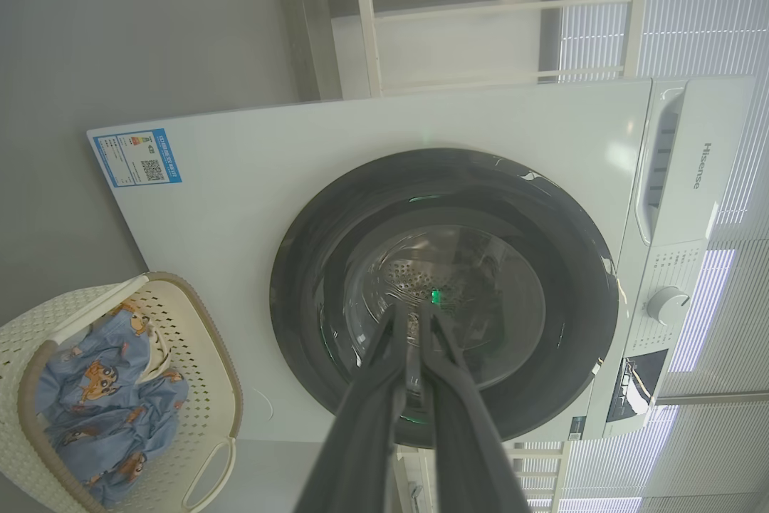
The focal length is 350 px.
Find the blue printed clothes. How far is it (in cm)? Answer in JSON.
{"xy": [110, 405], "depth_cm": 40.6}
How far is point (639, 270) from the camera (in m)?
0.488
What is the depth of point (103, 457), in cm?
38.3
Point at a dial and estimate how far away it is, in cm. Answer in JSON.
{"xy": [667, 305], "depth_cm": 49.7}
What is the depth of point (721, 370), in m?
1.678
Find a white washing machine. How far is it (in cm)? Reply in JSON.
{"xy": [252, 213], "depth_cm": 47.2}
